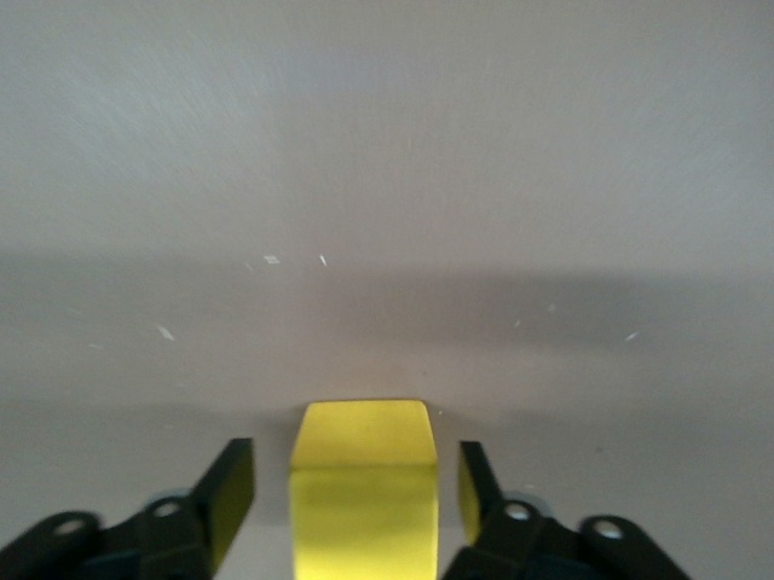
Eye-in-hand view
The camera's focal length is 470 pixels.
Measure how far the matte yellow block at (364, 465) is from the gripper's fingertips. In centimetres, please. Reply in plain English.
Distance from the fingertips to the matte yellow block at (364, 465): 1.6 centimetres.
